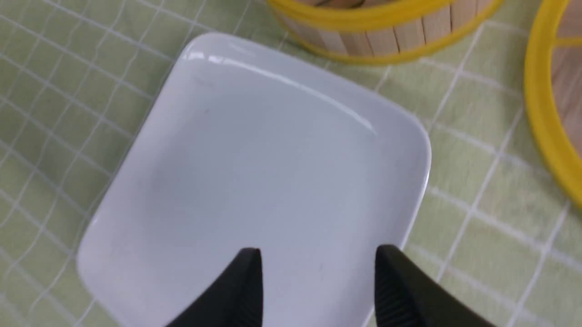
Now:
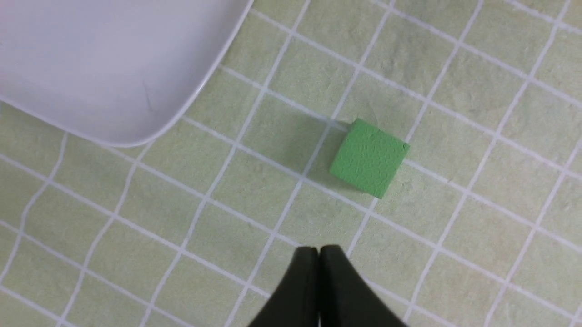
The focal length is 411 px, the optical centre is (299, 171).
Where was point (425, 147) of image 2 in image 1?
out of view
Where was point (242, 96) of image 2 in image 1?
out of view
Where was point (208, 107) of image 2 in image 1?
out of view
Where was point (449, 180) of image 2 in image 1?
out of view
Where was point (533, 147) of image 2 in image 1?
out of view
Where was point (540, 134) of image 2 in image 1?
out of view
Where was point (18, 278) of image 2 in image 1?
out of view
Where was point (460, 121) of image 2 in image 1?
out of view
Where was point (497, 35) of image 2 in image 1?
out of view
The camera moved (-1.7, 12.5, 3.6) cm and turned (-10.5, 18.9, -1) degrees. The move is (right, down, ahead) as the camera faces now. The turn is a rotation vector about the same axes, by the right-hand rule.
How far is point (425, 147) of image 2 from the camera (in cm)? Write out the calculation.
Same point in image 1: out of view, so can't triangulate
Depth ~ 26.6 cm
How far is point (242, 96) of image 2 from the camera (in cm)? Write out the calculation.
Same point in image 1: out of view, so can't triangulate
Depth ~ 26.9 cm
